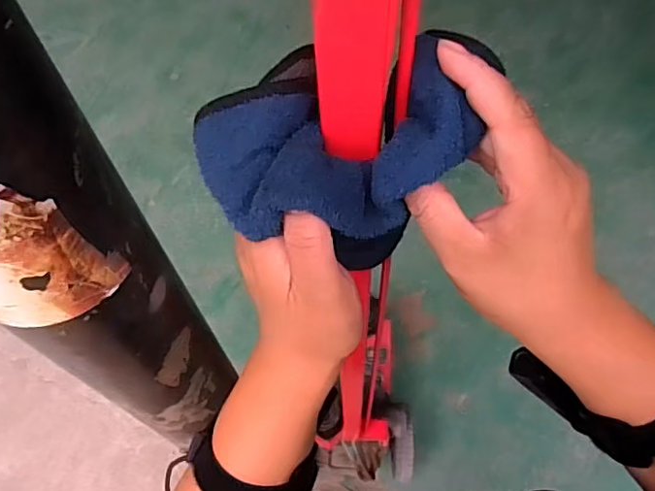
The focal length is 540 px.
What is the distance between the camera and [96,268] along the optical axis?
303 millimetres

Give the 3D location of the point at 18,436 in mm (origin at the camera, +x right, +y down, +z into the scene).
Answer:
(-793, 490, 1405)

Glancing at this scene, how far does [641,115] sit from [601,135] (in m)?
0.133

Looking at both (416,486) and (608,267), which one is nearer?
(416,486)

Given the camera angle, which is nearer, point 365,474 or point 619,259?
point 365,474

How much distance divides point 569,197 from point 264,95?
0.144 metres

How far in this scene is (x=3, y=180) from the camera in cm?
22.8

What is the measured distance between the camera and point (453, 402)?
135.0 cm

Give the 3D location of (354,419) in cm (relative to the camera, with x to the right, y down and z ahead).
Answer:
(5.6, 35.6, 110.4)

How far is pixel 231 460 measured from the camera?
0.301m

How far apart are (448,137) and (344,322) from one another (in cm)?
9.8

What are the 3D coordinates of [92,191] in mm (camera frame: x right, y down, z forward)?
(-120, -27, 278)

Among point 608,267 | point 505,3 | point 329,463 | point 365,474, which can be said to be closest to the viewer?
point 365,474

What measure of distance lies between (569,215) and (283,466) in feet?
0.667

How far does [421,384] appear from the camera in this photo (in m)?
1.368

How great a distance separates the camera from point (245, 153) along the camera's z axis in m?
0.247

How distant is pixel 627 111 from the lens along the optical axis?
176.0cm

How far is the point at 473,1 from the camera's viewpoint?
2.192 meters

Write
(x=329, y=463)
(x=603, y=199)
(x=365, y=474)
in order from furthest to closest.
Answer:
1. (x=603, y=199)
2. (x=329, y=463)
3. (x=365, y=474)

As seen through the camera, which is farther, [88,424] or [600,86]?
[600,86]

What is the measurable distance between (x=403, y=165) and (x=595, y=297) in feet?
0.377

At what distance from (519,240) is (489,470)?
1.229 m

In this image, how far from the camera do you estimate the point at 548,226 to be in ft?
0.758
